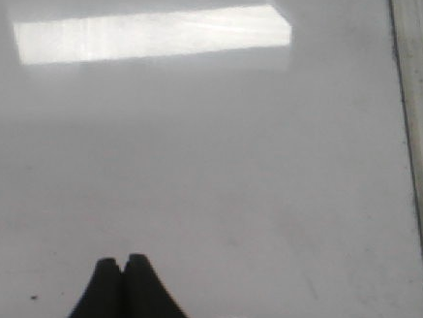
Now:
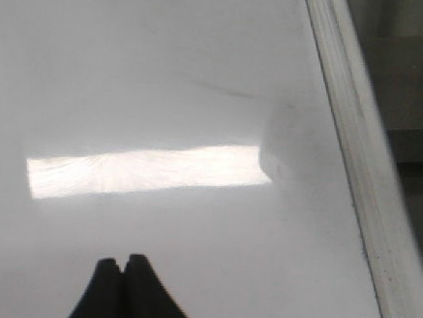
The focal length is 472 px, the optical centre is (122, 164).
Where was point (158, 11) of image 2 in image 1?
out of view
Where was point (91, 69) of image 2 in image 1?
out of view
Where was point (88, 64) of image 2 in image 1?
out of view
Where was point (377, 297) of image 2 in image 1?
[399, 101]
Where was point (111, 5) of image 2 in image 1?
out of view
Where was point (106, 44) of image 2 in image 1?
out of view
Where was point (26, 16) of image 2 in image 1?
out of view
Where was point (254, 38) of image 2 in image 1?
out of view
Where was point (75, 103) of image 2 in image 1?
out of view
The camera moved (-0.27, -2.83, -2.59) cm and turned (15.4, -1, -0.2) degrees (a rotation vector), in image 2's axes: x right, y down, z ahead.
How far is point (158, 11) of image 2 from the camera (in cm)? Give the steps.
In image 1: out of view, so can't triangulate
Depth by eye ≈ 24.3 cm
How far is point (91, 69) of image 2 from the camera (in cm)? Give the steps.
In image 1: out of view, so can't triangulate
Depth by eye ≈ 23.1 cm
